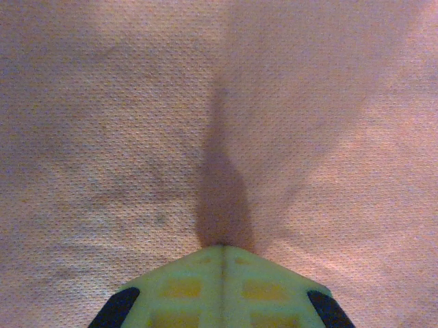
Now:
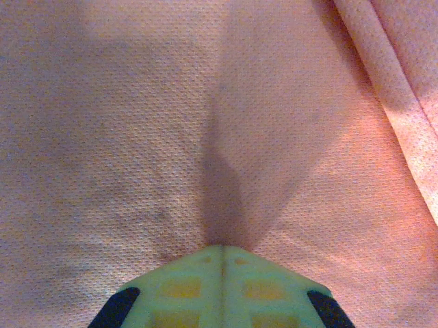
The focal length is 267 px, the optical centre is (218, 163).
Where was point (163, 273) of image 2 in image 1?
on the gripper
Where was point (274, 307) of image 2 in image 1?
on the gripper
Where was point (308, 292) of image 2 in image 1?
on the gripper
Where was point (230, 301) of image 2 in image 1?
on the gripper
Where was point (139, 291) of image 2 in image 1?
on the gripper
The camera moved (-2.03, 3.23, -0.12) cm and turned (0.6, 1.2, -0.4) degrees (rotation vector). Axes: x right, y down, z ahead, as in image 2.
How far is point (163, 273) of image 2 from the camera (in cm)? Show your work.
In image 1: it moves with the camera, so can't triangulate
Depth by eye ≈ 7.1 cm
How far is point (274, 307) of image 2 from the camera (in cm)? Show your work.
In image 1: it moves with the camera, so can't triangulate
Depth by eye ≈ 5.8 cm
